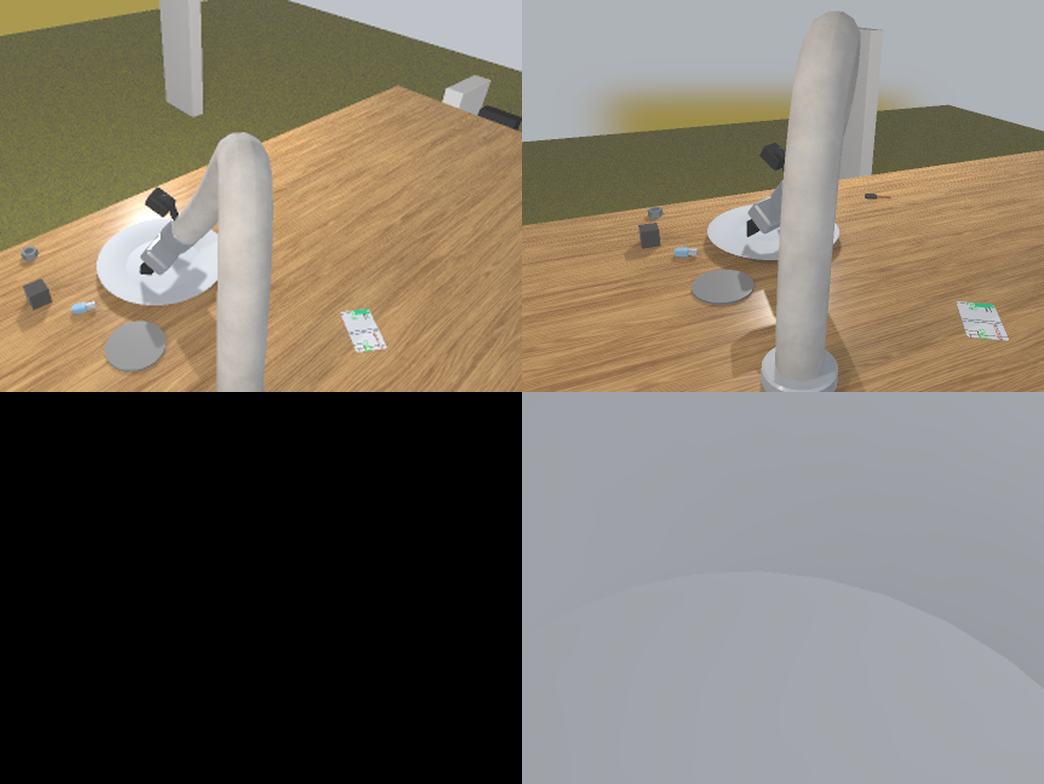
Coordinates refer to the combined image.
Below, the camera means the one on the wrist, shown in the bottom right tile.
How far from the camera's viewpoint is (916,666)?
16.6cm

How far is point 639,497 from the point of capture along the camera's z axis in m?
0.168

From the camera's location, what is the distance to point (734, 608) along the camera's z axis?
0.545 ft

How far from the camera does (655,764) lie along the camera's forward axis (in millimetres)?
150

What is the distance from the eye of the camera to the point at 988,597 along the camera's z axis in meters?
0.172

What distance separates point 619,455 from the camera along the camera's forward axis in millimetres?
169

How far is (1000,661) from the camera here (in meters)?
0.169

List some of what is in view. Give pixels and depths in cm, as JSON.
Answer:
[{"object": "plate", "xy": [697, 624], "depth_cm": 16.3}]

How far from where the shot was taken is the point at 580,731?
151 millimetres
